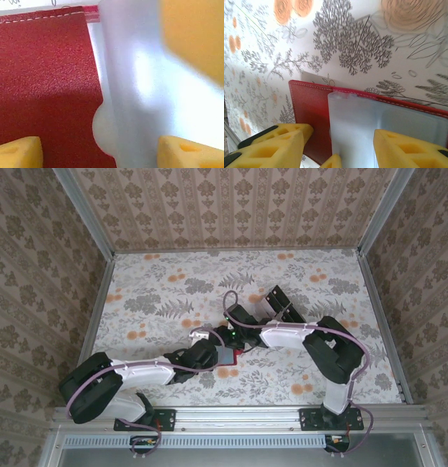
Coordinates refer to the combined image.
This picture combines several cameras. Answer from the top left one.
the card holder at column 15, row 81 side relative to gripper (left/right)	Left.
